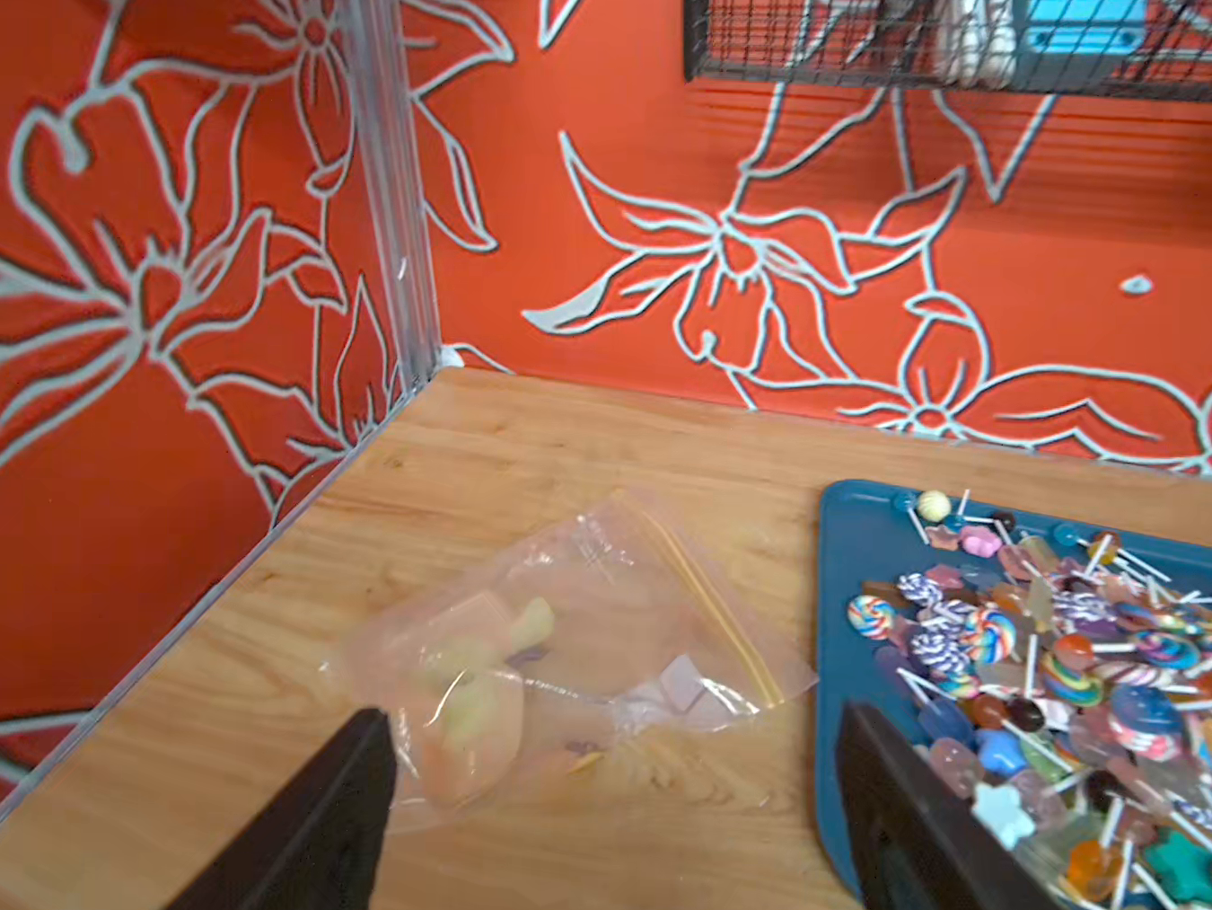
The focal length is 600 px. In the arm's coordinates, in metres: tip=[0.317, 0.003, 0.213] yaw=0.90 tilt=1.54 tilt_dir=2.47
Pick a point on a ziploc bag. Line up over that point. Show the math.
Ziploc bag: at (594, 640)
Where the gripper would land: below the image
Gap right in the image ≈ -0.003 m
Gap up in the image ≈ 0.178 m
Image right, in the arm's axes = (cos(yaw), sin(yaw)) = (cos(0.90), sin(0.90)) = (0.622, 0.783)
Image up, in the arm's axes = (-sin(yaw), cos(yaw)) = (-0.783, 0.622)
Move = gap right × image right + gap up × image up = -0.003 × (0.622, 0.783) + 0.178 × (-0.783, 0.622) = (-0.141, 0.108) m
Target = tip + move = (0.317, 0.003) + (-0.141, 0.108) = (0.176, 0.111) m
Length of the move = √((-0.141)² + 0.108²) = 0.178 m
Already lined up (within 0.02 m)? 0.178 ≥ 0.02, so no
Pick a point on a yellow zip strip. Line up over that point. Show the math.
Yellow zip strip: at (762, 673)
Where the gripper would land: below the image
Gap right in the image ≈ 0.084 m
Gap up in the image ≈ 0.151 m
Image right, in the arm's axes = (cos(yaw), sin(yaw)) = (cos(0.90), sin(0.90)) = (0.622, 0.783)
Image up, in the arm's axes = (-sin(yaw), cos(yaw)) = (-0.783, 0.622)
Move = gap right × image right + gap up × image up = 0.084 × (0.622, 0.783) + 0.151 × (-0.783, 0.622) = (-0.066, 0.160) m
Target = tip + move = (0.317, 0.003) + (-0.066, 0.160) = (0.251, 0.163) m
Length of the move = √((-0.066)² + 0.160²) = 0.173 m
Already lined up (within 0.02 m)? 0.173 ≥ 0.02, so no
